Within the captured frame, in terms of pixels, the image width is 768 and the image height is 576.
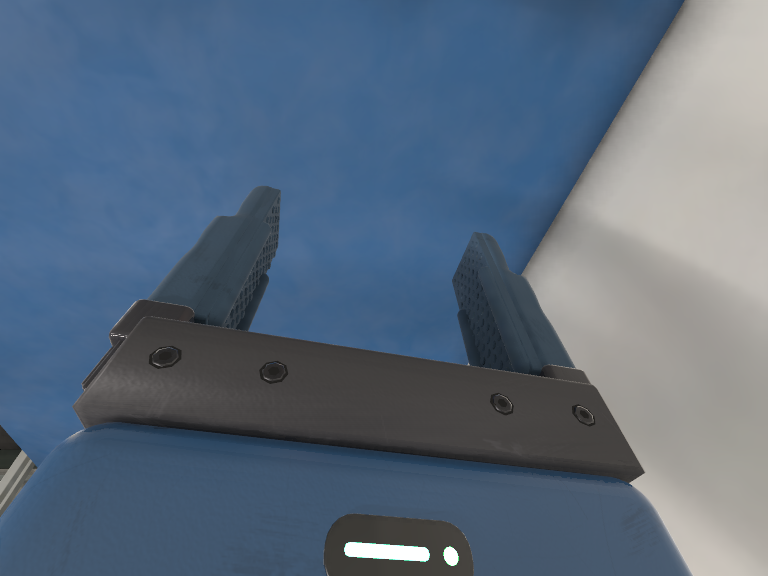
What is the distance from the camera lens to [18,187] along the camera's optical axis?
0.858 feet

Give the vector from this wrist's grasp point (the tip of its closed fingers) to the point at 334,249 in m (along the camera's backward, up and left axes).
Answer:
(-0.175, 0.015, 0.043)

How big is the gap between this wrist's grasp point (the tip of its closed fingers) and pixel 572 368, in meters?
0.092

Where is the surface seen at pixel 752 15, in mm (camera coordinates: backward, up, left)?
(-194, 154, -208)

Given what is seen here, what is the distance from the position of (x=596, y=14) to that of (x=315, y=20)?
0.187m

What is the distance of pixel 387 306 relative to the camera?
38.2 centimetres

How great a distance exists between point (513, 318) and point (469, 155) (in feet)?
0.704

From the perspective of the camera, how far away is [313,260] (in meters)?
0.333

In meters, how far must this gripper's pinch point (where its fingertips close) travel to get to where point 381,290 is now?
0.216

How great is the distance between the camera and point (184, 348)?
60 mm

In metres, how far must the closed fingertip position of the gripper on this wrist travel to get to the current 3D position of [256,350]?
0.097

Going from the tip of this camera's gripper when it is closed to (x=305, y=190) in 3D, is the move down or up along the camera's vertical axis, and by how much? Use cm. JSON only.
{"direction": "up", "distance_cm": 6.0}

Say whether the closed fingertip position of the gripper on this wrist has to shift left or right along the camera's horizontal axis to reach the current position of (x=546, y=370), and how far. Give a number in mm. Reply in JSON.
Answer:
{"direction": "right", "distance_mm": 47}

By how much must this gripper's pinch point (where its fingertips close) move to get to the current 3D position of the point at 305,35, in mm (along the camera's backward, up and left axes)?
(-69, 141, 46)

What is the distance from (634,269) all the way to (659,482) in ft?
0.457

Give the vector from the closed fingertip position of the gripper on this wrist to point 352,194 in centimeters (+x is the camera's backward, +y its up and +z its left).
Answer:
(-14.2, 5.8, 2.3)

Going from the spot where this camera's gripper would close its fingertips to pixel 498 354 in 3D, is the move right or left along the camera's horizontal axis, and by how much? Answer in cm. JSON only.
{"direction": "right", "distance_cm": 4.0}

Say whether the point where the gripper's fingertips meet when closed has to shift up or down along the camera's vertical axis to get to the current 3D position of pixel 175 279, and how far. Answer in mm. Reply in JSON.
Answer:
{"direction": "down", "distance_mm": 20}

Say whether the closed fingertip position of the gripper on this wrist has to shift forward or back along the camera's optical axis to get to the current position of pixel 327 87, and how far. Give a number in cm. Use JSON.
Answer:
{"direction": "forward", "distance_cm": 8.9}

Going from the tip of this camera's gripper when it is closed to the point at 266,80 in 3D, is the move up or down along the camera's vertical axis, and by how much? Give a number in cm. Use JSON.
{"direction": "up", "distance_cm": 12.0}
